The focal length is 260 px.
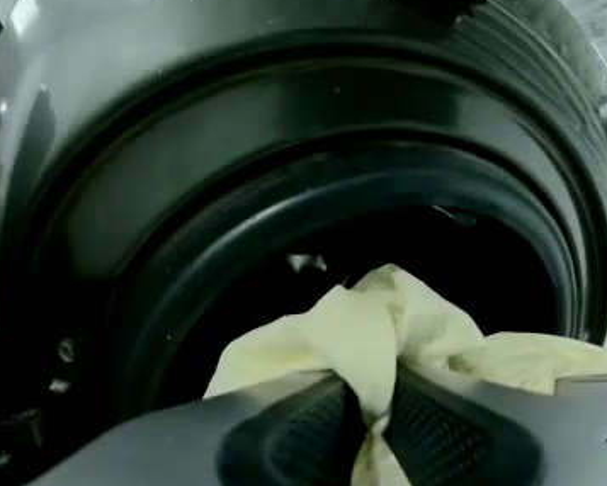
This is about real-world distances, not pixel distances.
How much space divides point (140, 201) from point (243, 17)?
0.295 ft

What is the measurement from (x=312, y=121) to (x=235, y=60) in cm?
4.6

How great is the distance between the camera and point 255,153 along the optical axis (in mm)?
113

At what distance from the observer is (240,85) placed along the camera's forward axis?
0.346ft

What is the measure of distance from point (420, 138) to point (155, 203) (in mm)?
130

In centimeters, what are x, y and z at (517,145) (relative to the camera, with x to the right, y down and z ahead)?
(12.2, -5.9, 11.0)

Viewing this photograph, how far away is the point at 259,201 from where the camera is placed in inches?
4.56

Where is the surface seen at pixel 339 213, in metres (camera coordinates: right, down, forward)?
(0.016, -0.014, 0.117)

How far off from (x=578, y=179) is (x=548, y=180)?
3.9 cm

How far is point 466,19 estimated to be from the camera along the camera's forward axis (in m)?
0.087

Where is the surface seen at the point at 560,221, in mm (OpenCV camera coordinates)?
(173, -14, 120)

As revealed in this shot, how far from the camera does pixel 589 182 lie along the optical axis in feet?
0.365

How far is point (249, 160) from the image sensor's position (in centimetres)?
11.3

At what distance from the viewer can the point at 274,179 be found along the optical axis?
0.376 feet

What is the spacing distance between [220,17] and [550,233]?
8.46 inches

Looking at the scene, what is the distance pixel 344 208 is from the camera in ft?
0.383

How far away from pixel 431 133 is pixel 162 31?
0.125 m

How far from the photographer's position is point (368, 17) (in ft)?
0.322
